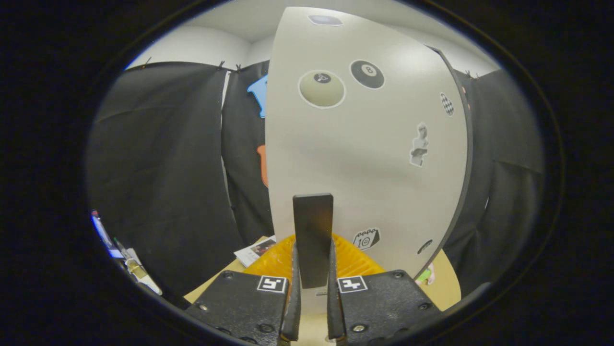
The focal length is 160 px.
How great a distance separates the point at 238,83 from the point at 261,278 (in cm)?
122.1

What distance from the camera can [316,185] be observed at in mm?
133

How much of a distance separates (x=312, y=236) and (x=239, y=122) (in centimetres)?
97.5

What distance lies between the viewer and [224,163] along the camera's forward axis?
915 mm

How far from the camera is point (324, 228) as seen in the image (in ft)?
0.383

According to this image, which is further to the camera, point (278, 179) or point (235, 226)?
point (235, 226)

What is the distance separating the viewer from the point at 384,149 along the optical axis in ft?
0.461

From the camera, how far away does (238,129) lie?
0.859 metres

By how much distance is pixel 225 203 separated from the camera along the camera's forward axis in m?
0.894

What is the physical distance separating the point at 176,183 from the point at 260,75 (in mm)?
908

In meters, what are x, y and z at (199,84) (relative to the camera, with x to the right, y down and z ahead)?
(-0.703, -0.682, 0.608)

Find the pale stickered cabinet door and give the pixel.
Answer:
(364, 158)

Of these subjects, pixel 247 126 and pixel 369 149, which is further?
pixel 247 126

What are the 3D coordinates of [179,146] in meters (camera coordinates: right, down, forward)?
(-0.731, -0.205, 0.618)

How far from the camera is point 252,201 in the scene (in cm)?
91.0

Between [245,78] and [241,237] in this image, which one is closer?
[245,78]

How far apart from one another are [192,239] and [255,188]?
0.562 meters

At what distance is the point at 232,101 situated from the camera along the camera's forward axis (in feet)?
2.753
